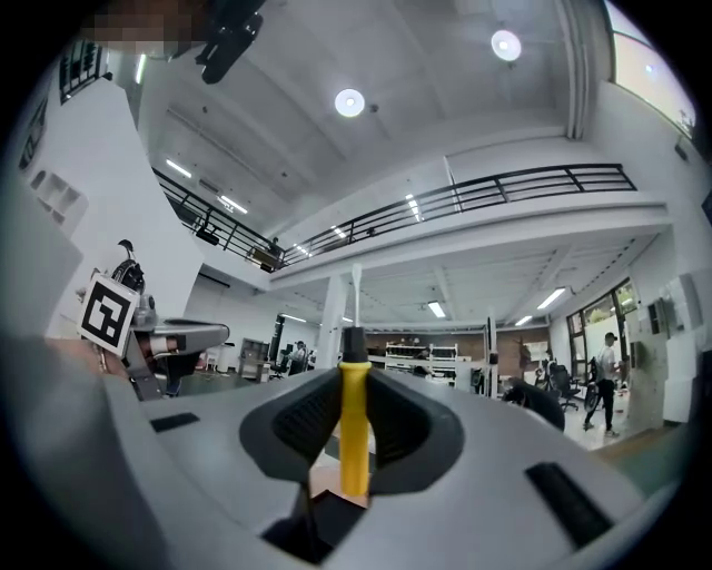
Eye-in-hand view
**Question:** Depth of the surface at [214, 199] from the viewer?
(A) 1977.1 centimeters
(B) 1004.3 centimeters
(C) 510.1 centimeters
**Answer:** (C) 510.1 centimeters

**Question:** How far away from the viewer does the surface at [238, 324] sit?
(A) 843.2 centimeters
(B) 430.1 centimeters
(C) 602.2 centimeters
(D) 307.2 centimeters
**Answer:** (B) 430.1 centimeters

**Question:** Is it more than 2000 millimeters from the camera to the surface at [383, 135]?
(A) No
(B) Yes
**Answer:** (B) Yes

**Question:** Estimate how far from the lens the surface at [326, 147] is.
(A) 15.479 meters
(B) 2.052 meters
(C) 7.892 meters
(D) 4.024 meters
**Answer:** (D) 4.024 meters

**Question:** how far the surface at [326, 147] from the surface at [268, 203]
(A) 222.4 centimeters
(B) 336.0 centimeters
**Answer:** (B) 336.0 centimeters

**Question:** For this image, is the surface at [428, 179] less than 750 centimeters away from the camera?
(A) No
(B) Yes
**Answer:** (B) Yes

